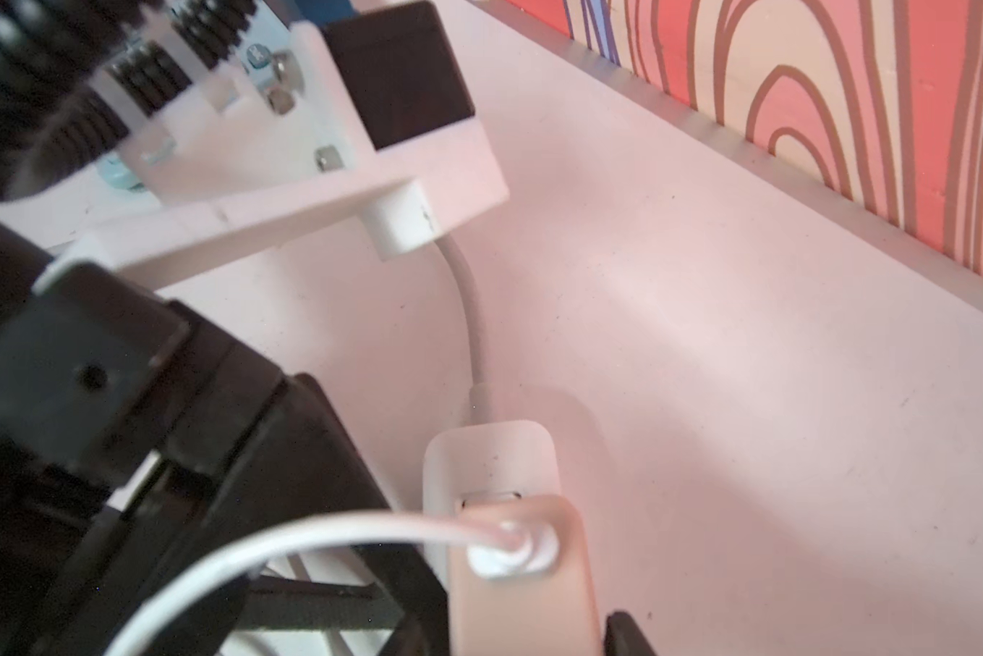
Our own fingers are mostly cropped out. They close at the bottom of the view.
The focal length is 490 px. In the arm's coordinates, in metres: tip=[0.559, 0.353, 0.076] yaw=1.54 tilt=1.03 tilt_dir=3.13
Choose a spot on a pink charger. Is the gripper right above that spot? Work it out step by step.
Pink charger: at (529, 652)
Going straight down, the gripper lands at: (522, 639)
Gap right in the picture ~ 0.002 m
Gap up in the picture ~ -0.003 m
Picture right, in the arm's axes = (cos(yaw), sin(yaw)) = (cos(1.54), sin(1.54)) = (0.031, 1.000)
Picture up, in the arm's axes = (-sin(yaw), cos(yaw)) = (-1.000, 0.031)
Move = gap right * picture right + gap up * picture up = 0.002 * (0.031, 1.000) + (-0.003) * (-1.000, 0.031) = (0.003, 0.002) m
Goal = tip + move = (0.559, 0.353) + (0.003, 0.002) = (0.562, 0.355) m
Length of the move = sqrt(0.003**2 + 0.002**2) = 0.004 m
Lined up (within 0.02 m)? 0.004 < 0.02, so yes
